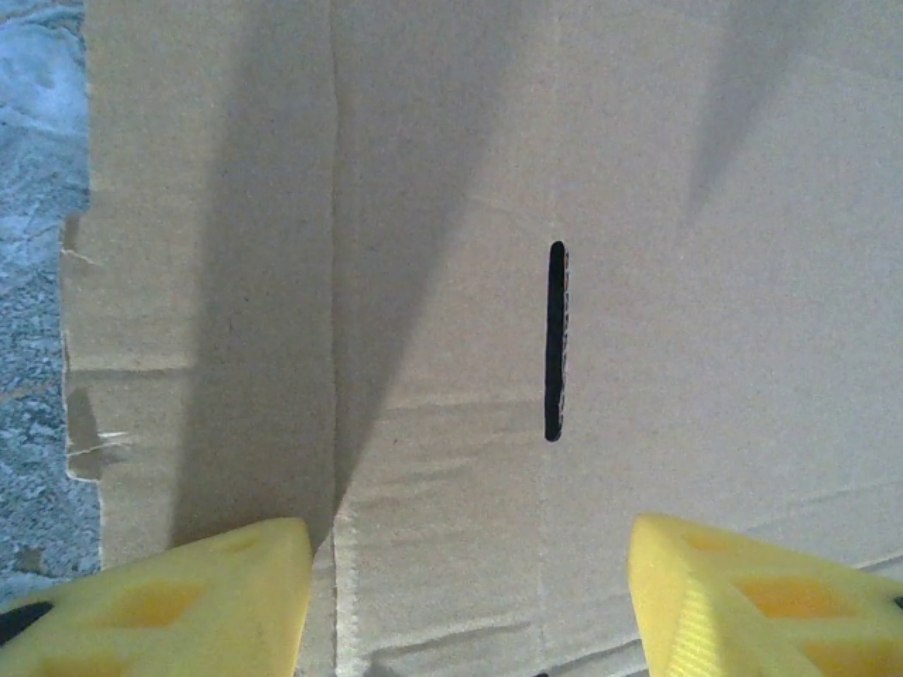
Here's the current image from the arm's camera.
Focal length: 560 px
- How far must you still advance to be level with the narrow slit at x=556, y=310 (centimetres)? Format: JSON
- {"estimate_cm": 4.4}
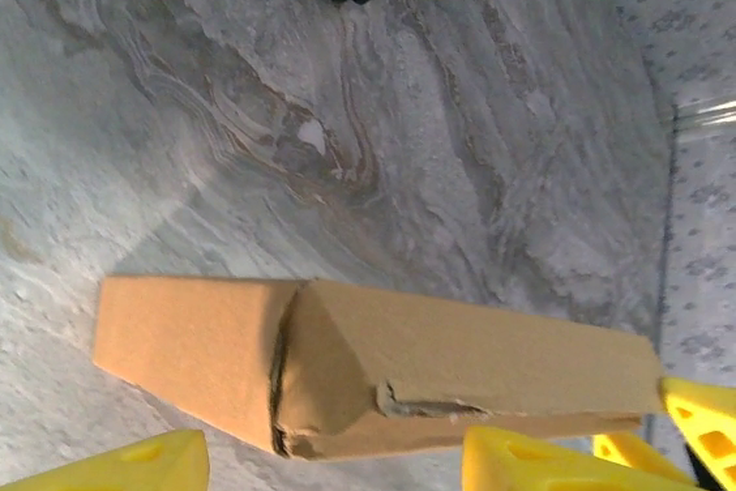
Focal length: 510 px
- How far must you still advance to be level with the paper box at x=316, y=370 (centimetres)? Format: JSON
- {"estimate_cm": 1.9}
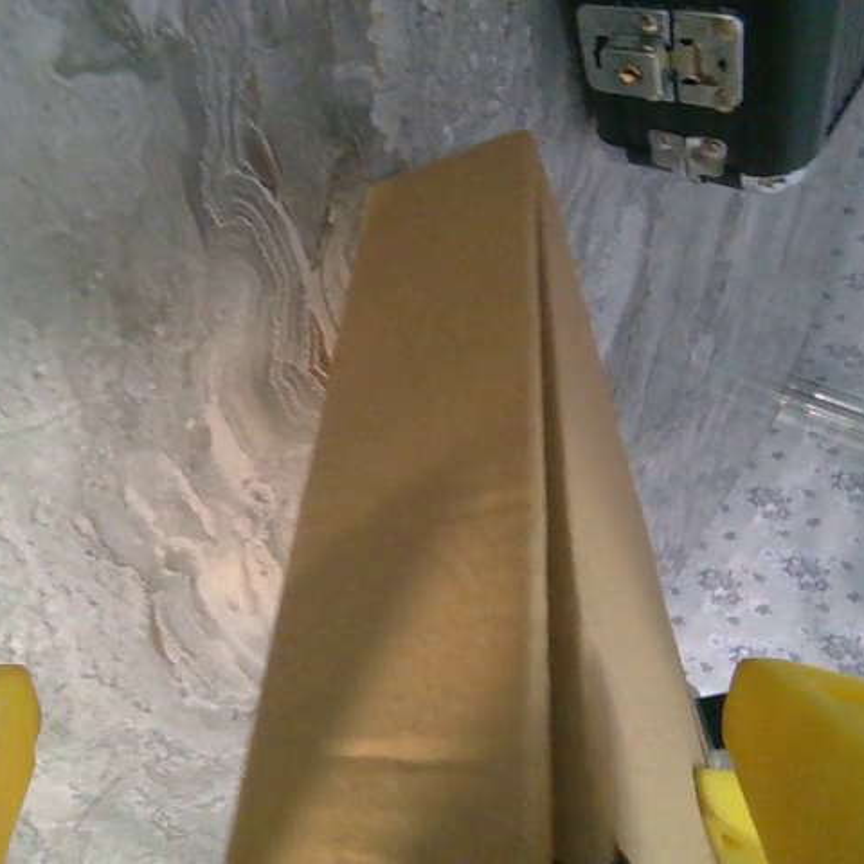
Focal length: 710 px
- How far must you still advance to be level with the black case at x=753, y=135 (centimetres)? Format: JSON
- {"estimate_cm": 12.7}
